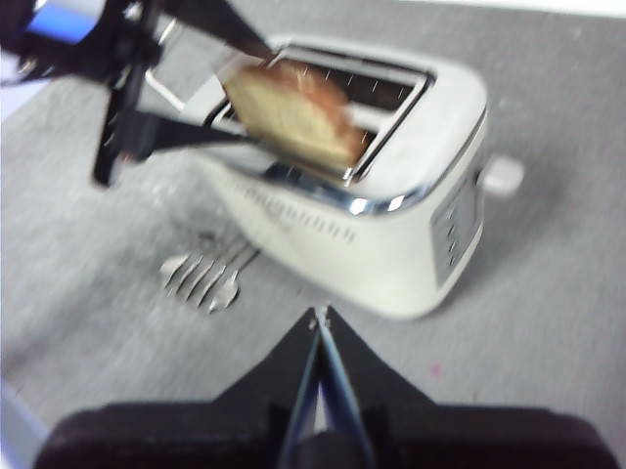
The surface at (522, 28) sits 61.6 cm from the camera.
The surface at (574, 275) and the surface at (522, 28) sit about 39.0 cm from each other.
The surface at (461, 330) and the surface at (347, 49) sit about 27.0 cm from each other.
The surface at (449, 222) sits 33.0 cm from the camera.
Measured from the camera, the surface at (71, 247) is 60.5 cm away.
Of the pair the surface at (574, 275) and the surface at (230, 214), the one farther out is the surface at (230, 214).
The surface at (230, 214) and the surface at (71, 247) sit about 23.2 cm from each other.
